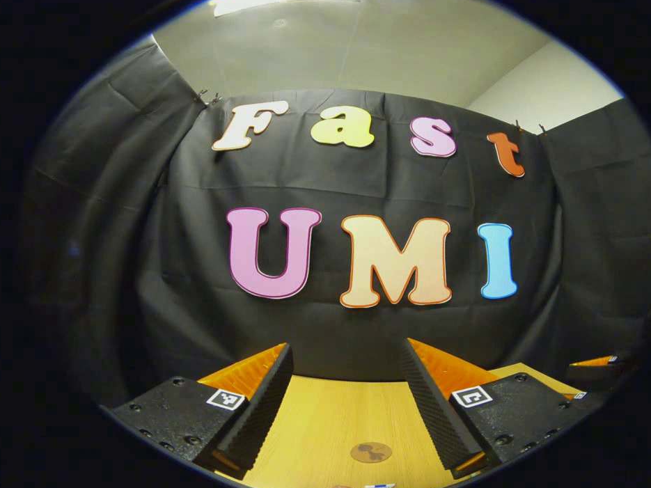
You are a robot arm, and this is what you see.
**Question:** From this vantage point, how far off is the point at 225,300, in inches? Round it. Tell me briefly.
**Answer:** It's roughly 25 in from the lens.

**Question:** From this vantage point, how far off is the point at 275,132, in inches? Round it. Tell me briefly.
**Answer:** It's roughly 29 in from the lens.

**Question:** From this vantage point, how far off is the point at 254,267, in inches? Round it. Tell me briefly.
**Answer:** It's roughly 25 in from the lens.

**Question:** From this vantage point, how far off is the point at 428,124, in inches? Round it. Tell me briefly.
**Answer:** It's roughly 28 in from the lens.

**Question:** From this vantage point, how far off is the point at 168,249, in inches? Round it. Tell me briefly.
**Answer:** It's roughly 26 in from the lens.

**Question:** From this vantage point, how far off is the point at 520,159, in inches? Round it. Tell me briefly.
**Answer:** It's roughly 23 in from the lens.

**Question:** Kindly provide the distance between the point at 225,300 and the point at 214,353. Answer in inches. Round it. Tell me briefly.
**Answer:** Estimated: 10 in.

**Question:** I want to know how far the point at 428,124 is from the point at 168,249. Answer in inches. Round it. Tell me briefly.
**Answer:** 44 in

